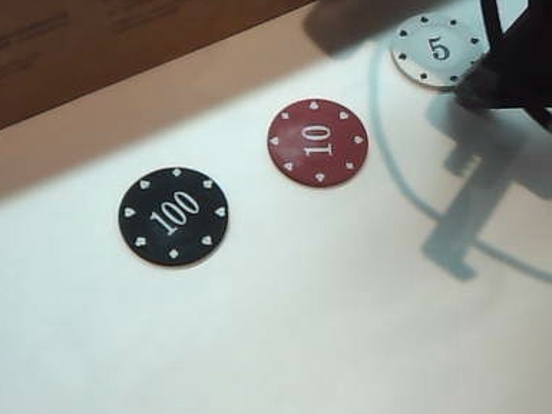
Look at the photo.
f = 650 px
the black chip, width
Something like 1.5 inches.
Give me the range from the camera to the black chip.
9.0 inches or so.
